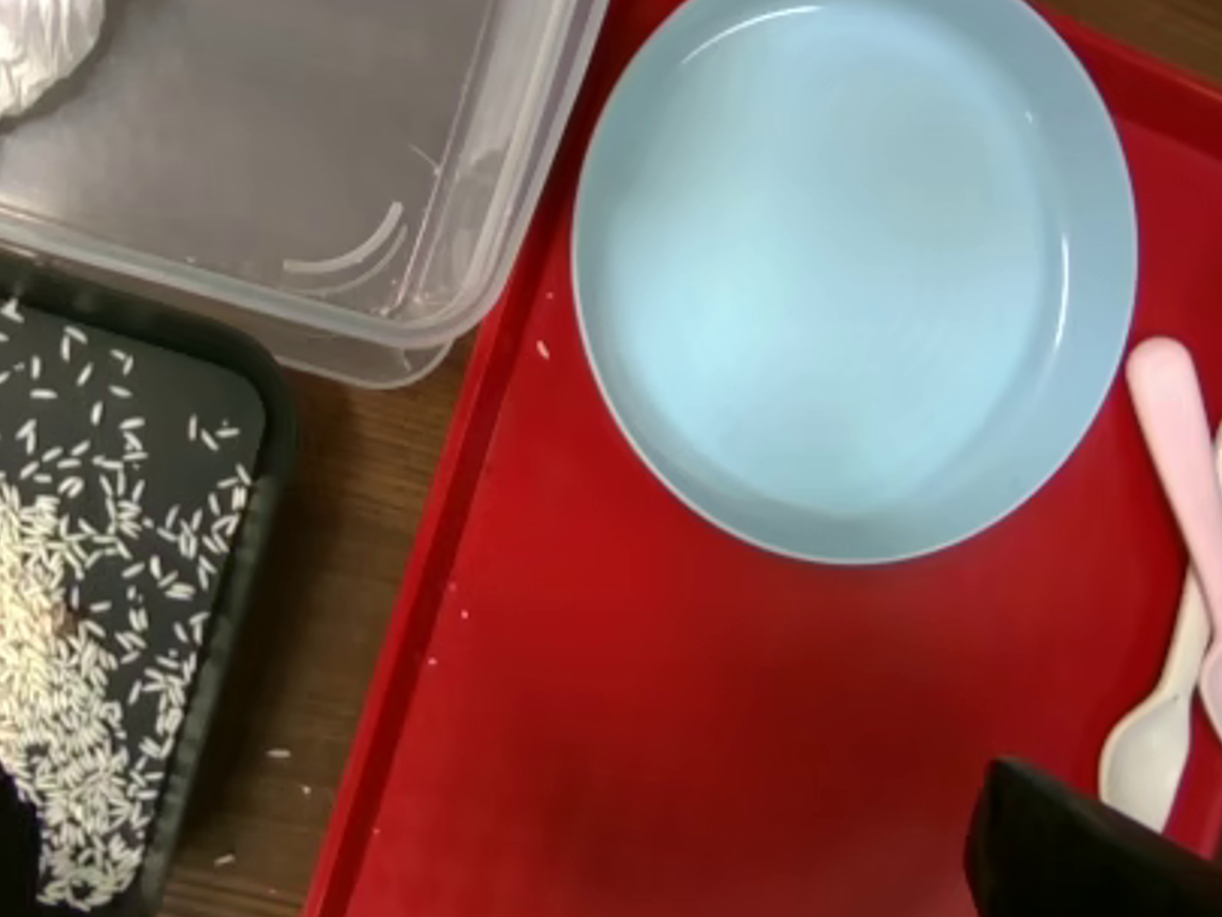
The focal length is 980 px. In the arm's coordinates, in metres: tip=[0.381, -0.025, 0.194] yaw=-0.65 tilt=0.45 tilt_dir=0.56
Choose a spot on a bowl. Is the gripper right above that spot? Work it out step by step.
Bowl: at (858, 218)
Where the gripper would land: (388, 547)
Gap right in the picture ~ 0.148 m
Gap up in the picture ~ 0.105 m
Picture right, in the arm's axes = (cos(yaw), sin(yaw)) = (cos(-0.65), sin(-0.65)) = (0.796, -0.605)
Picture up, in the arm's axes = (-sin(yaw), cos(yaw)) = (0.605, 0.796)
Move = gap right * picture right + gap up * picture up = 0.148 * (0.796, -0.605) + 0.105 * (0.605, 0.796) = (0.181, -0.006) m
Goal = tip + move = (0.381, -0.025) + (0.181, -0.006) = (0.562, -0.031) m
Distance to move = sqrt(0.181**2 + (-0.006)**2) = 0.181 m
Lined up (within 0.02 m)? 0.181 >= 0.02, so no
